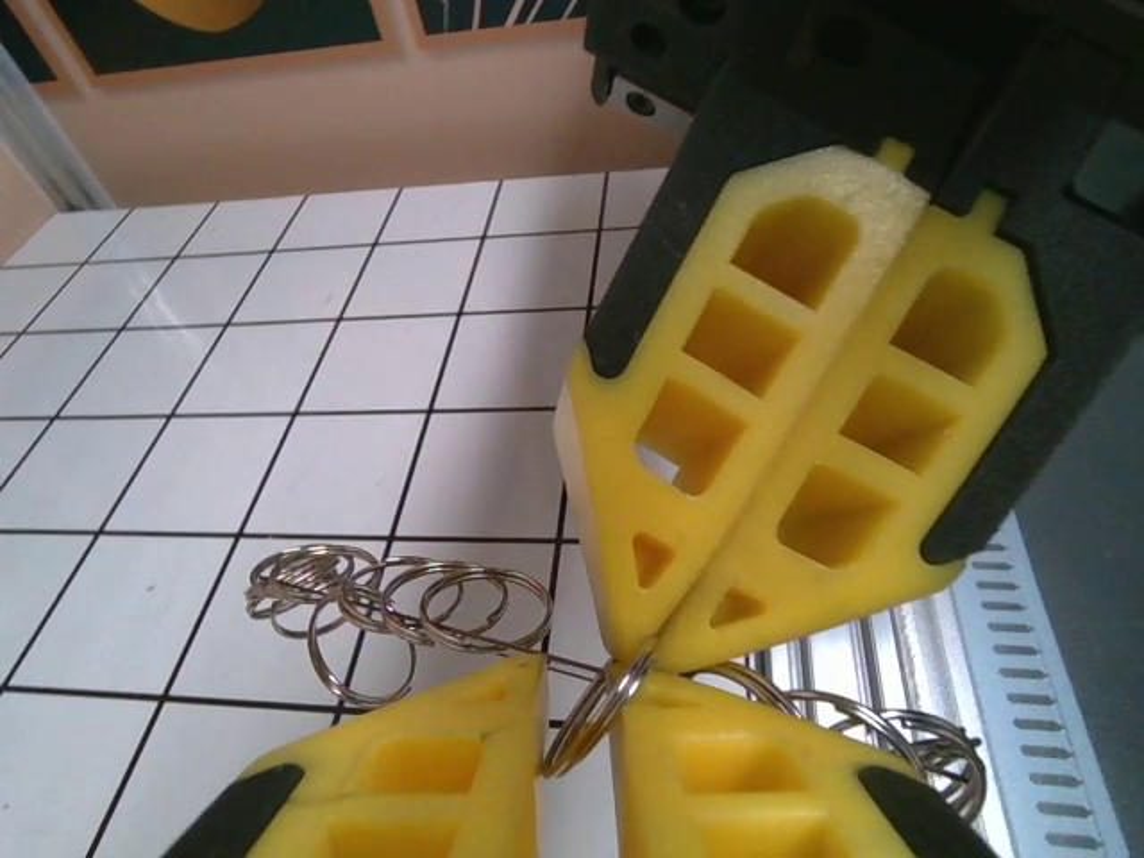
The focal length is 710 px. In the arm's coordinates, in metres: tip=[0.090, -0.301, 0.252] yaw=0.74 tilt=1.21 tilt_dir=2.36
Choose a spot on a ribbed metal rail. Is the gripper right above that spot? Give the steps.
Ribbed metal rail: pixel (1001, 696)
Where the gripper would land: below the picture
Offset right in the picture ≈ 0.158 m
Offset up in the picture ≈ 0.087 m
Picture right, in the arm's axes = (cos(yaw), sin(yaw)) = (cos(0.74), sin(0.74)) = (0.738, 0.674)
Picture up, in the arm's axes = (-sin(yaw), cos(yaw)) = (-0.674, 0.738)
Move = offset right × picture right + offset up × picture up = 0.158 × (0.738, 0.674) + 0.087 × (-0.674, 0.738) = (0.058, 0.171) m
New position = tip + move = (0.090, -0.301) + (0.058, 0.171) = (0.148, -0.130) m
Length of the move = √(0.058² + 0.171²) = 0.181 m
Lined up (within 0.02 m)? 0.181 ≥ 0.02, so no
